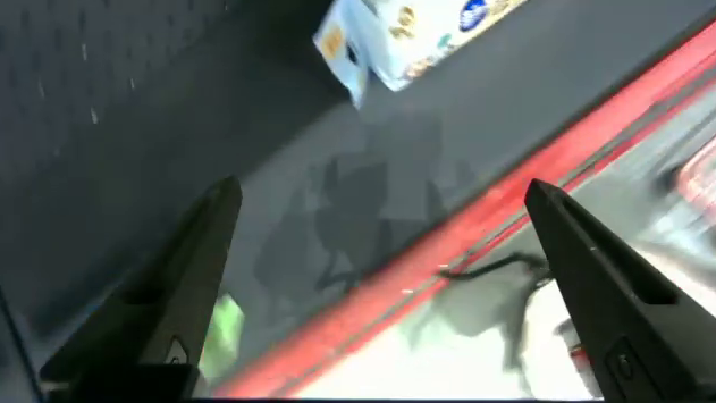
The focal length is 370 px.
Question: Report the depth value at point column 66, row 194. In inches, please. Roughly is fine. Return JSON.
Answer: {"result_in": 16}

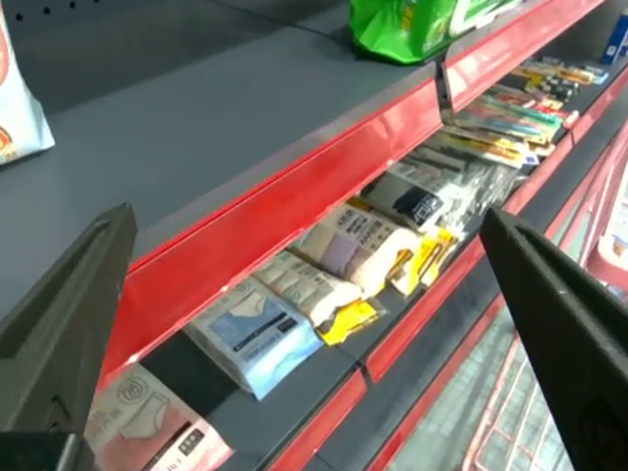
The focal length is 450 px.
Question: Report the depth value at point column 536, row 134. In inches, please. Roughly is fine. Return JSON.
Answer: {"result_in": 42}

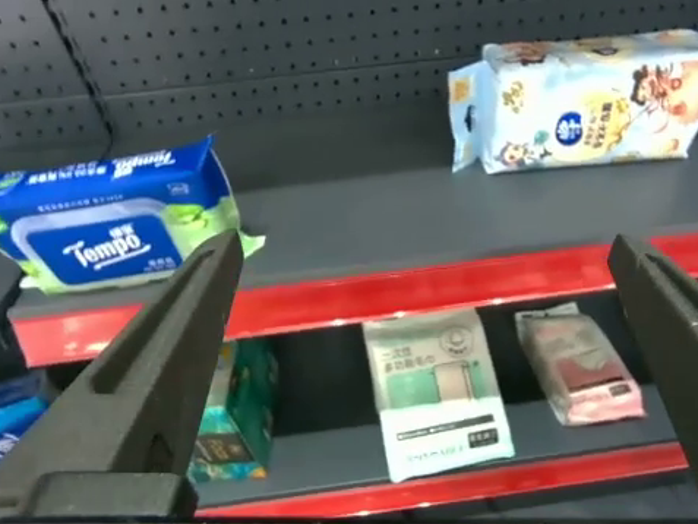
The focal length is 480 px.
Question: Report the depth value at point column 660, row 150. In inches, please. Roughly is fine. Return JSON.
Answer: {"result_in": 17}

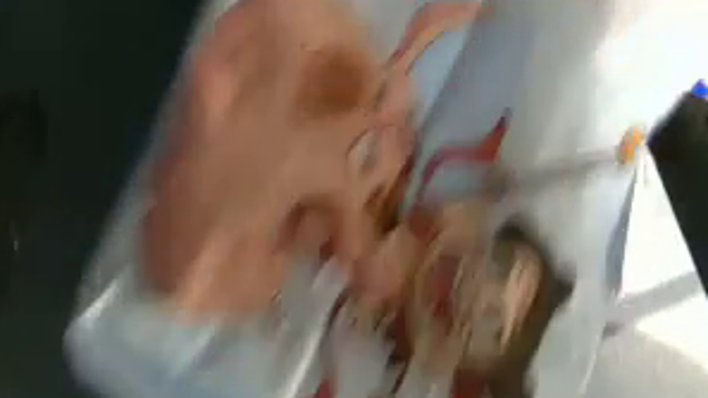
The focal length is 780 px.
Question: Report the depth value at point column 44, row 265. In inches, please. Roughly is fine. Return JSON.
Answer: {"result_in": 9}

